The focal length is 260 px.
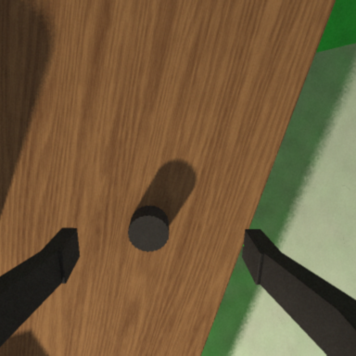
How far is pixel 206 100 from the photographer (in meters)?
0.224

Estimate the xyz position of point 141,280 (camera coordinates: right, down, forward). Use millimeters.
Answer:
(-40, 112, 281)

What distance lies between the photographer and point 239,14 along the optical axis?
8.06 inches

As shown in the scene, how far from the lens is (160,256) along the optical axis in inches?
10.70

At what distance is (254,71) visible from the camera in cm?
21.9

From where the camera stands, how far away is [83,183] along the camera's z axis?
0.792ft

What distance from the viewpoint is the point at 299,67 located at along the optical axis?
22.0 centimetres

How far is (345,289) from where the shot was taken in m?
0.435

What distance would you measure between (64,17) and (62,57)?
28 millimetres

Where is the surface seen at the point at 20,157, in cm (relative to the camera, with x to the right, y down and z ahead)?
(-14.6, -1.9, 23.0)

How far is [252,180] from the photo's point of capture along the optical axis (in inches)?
9.84

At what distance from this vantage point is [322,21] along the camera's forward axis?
0.210 m

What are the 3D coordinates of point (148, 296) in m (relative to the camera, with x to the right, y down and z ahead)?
(-0.033, 0.132, 0.288)

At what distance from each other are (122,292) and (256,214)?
0.590 meters

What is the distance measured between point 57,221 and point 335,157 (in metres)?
0.506

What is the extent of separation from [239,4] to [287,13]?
0.125 feet
